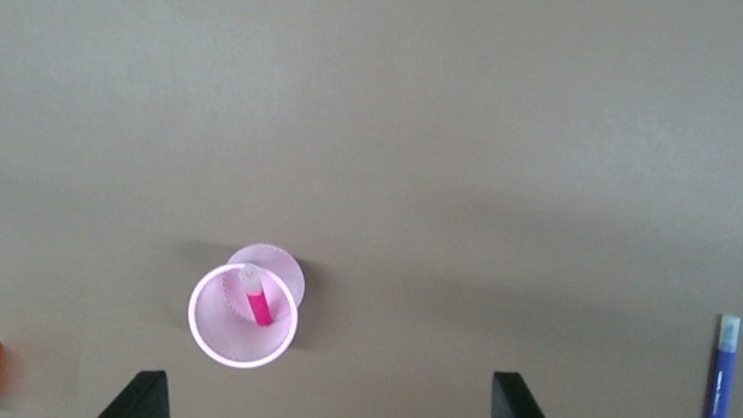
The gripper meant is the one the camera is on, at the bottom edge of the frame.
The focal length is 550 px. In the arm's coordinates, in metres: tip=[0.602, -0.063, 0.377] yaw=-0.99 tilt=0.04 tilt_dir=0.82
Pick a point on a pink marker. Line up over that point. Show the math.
Pink marker: at (250, 277)
Going straight down, the gripper lands at: (360, 243)
Gap right in the picture ≈ -0.086 m
Gap up in the picture ≈ -0.012 m
Picture right, in the arm's axes = (cos(yaw), sin(yaw)) = (cos(-0.99), sin(-0.99)) = (0.549, -0.836)
Picture up, in the arm's axes = (-sin(yaw), cos(yaw)) = (0.836, 0.549)
Move = gap right × picture right + gap up × picture up = -0.086 × (0.549, -0.836) + (-0.012) × (0.836, 0.549) = (-0.057, 0.065) m
New position = tip + move = (0.602, -0.063) + (-0.057, 0.065) = (0.545, 0.002) m
Distance to move = √((-0.057)² + 0.065²) = 0.086 m
Lined up already (within 0.02 m)? 0.086 ≥ 0.02, so no
